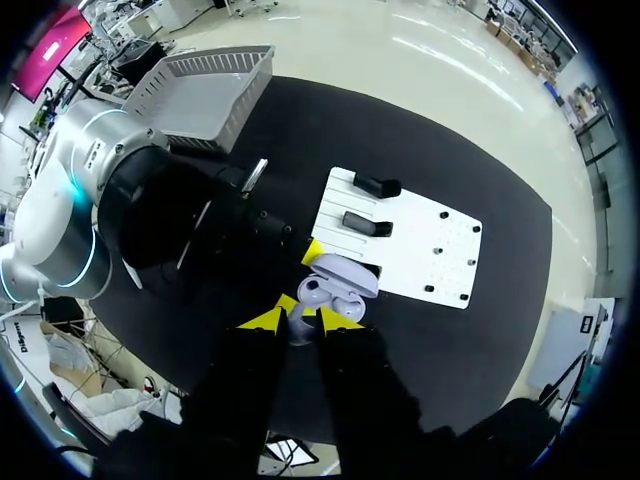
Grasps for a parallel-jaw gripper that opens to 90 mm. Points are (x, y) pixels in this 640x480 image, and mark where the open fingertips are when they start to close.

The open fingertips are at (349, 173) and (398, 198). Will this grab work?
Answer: Yes

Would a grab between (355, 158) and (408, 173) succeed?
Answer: No

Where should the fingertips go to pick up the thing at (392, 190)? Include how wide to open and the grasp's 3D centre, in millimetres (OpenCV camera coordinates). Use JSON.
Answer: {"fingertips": [[374, 170], [375, 213]], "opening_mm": 70, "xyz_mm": [100, -63, 301]}

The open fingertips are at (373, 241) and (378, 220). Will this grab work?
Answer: Yes

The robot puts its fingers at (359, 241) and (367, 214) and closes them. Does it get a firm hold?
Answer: Yes

